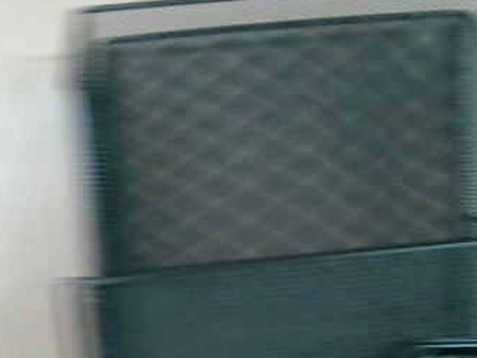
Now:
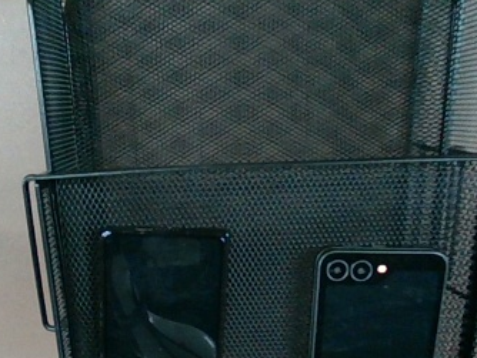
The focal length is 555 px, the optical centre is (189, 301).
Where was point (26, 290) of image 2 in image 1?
out of view
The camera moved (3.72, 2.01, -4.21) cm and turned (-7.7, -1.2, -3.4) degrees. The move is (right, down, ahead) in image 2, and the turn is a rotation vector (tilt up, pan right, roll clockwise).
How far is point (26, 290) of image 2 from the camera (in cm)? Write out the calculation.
In image 1: out of view, so can't triangulate
Depth ≈ 45.6 cm
